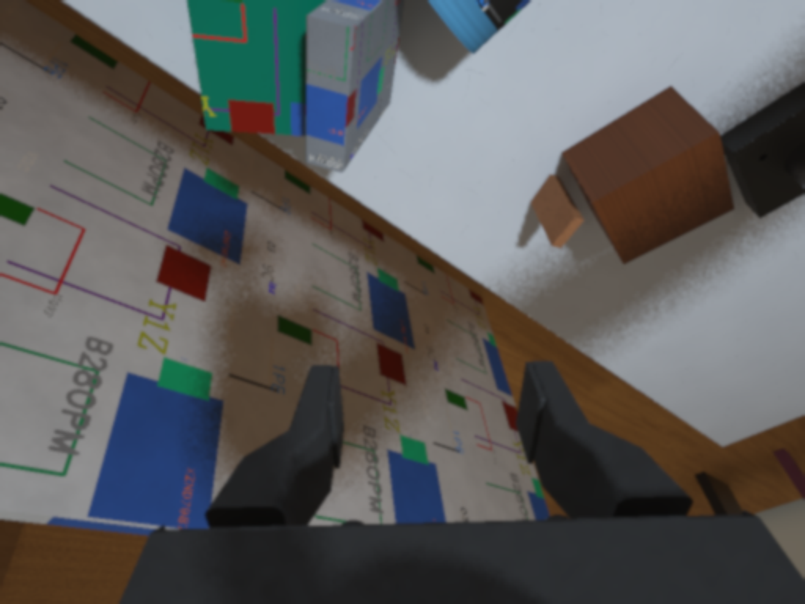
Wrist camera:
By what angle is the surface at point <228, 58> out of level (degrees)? 0 degrees.
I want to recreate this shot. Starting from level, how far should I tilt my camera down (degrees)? 41 degrees.
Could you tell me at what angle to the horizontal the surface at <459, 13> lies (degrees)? 2 degrees.
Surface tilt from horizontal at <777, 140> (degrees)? 0 degrees.
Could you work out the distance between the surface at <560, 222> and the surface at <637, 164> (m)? 0.06 metres.
